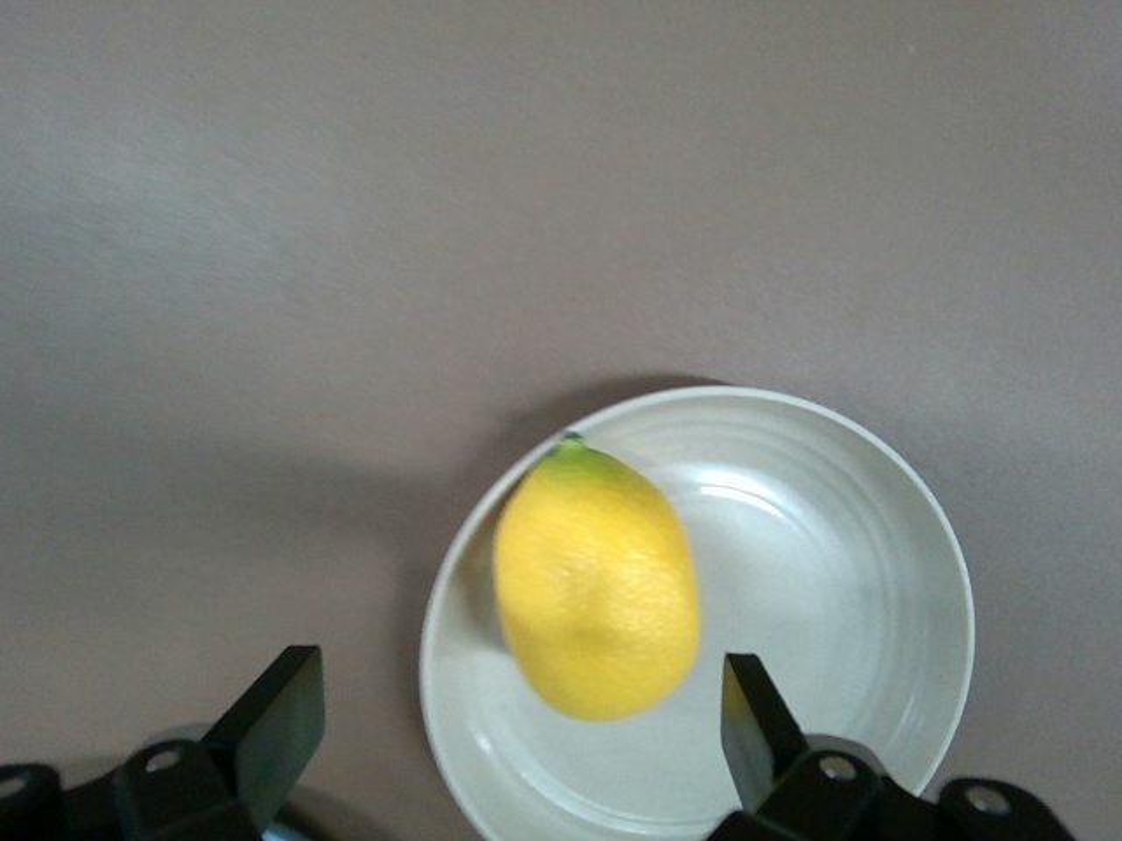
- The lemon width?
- roughly 57 mm
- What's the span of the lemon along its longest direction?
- roughly 86 mm
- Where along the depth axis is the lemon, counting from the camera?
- roughly 187 mm
